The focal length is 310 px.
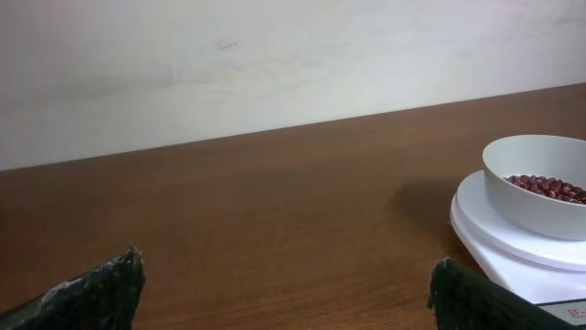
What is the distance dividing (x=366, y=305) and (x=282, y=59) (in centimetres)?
44.2

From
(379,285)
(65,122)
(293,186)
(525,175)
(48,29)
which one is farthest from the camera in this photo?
(65,122)

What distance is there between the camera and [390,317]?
260 millimetres

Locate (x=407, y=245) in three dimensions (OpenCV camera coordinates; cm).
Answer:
(12.0, 8.4, 32.5)

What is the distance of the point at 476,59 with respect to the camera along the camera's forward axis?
0.607 metres

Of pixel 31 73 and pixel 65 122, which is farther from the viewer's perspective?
pixel 65 122

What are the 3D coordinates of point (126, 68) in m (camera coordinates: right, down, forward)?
(-0.297, -0.172, 0.547)

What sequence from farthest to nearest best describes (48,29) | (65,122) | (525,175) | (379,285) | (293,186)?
(65,122)
(48,29)
(293,186)
(525,175)
(379,285)

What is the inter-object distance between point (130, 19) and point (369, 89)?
1.465 feet

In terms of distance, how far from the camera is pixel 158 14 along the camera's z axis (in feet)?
1.686

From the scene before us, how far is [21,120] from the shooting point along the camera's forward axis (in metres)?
0.571

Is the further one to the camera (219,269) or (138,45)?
(138,45)

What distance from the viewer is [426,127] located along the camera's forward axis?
56.1 cm

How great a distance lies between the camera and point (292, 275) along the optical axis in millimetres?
309

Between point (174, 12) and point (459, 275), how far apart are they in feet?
1.871

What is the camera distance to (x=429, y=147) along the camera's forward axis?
495mm

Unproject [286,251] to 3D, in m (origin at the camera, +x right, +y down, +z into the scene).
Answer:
(-0.007, 0.093, 0.338)

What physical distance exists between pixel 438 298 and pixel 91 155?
0.689 meters

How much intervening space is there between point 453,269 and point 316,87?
54.1 centimetres

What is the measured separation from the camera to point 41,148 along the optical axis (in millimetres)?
600

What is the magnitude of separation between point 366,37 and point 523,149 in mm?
343

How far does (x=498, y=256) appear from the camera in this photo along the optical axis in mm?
269

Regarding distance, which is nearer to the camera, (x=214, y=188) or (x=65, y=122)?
(x=214, y=188)
